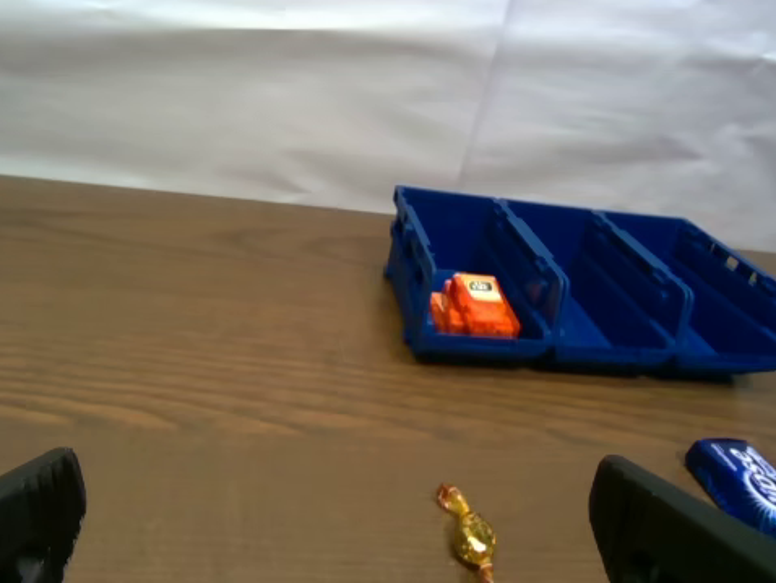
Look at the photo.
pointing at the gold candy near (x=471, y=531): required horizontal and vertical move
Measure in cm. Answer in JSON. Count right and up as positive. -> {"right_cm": 6.7, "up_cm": -15.6}
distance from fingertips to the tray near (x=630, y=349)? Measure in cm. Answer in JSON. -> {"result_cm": 37.0}
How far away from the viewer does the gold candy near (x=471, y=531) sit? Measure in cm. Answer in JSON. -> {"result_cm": 27.0}
